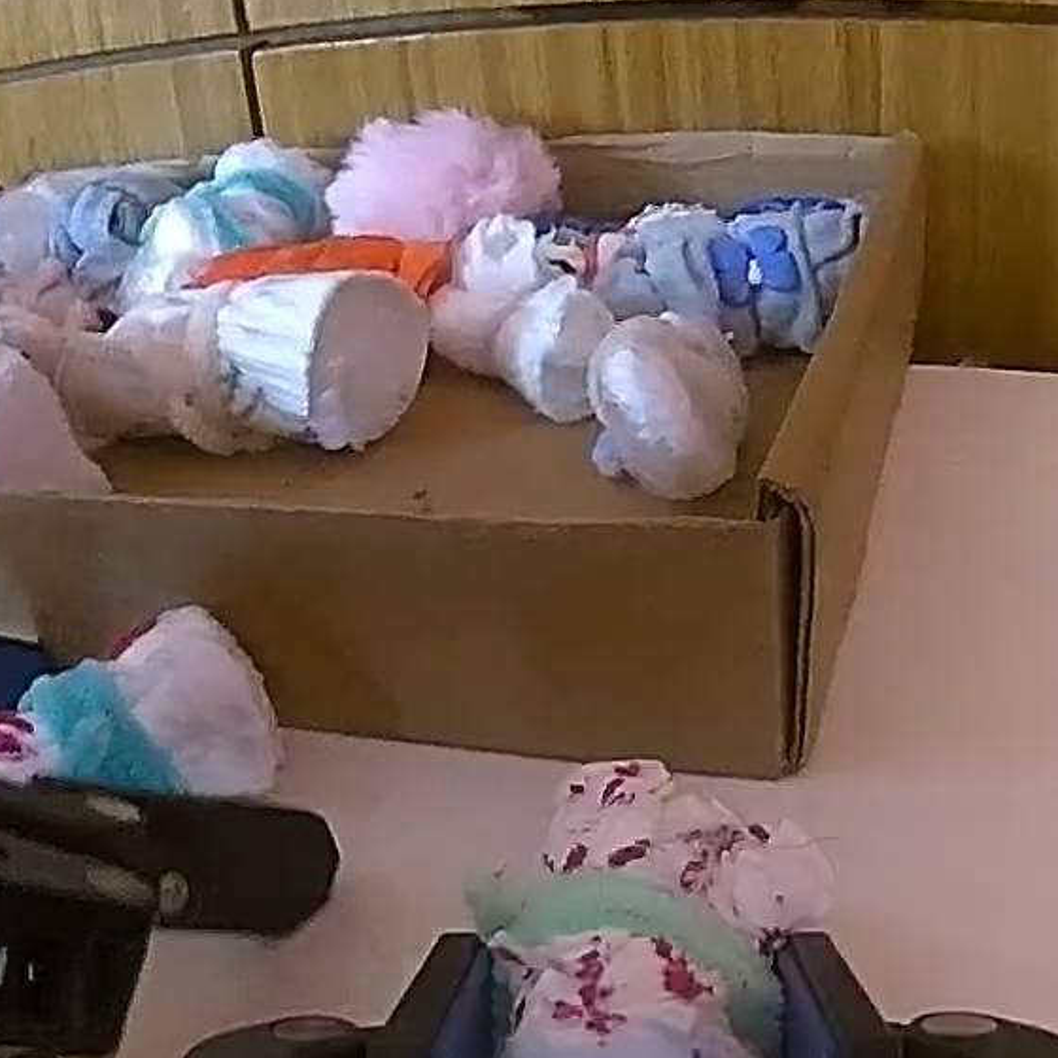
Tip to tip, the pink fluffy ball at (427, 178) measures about 56 mm.
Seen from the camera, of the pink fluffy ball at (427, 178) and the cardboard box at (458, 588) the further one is the pink fluffy ball.
